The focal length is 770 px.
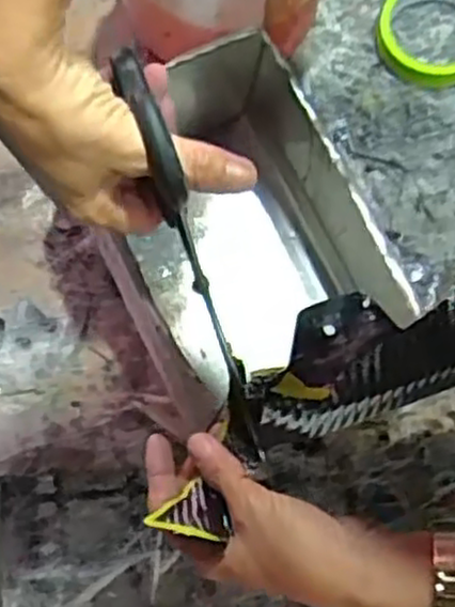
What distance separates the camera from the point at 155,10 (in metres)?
0.61

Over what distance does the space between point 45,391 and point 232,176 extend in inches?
10.29

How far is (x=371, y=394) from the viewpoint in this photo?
41.1cm

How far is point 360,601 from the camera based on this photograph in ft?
1.18

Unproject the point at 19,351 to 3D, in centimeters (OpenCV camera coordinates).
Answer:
(-15.4, 3.6, 56.7)

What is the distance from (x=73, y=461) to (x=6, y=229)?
191 millimetres

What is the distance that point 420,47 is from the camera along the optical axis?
705 mm

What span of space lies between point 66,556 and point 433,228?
1.239 feet

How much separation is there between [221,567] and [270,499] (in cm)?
4.5

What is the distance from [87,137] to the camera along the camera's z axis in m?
0.34

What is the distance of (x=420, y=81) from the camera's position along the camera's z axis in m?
0.67

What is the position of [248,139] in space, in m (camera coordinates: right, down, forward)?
(0.015, -0.126, 0.642)

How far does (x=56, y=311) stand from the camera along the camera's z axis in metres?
0.58

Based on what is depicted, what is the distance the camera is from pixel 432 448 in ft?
1.90

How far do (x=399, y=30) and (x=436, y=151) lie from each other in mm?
119

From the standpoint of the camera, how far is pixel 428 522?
0.56 m

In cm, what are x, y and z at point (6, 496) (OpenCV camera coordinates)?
(-16.1, 14.0, 54.1)
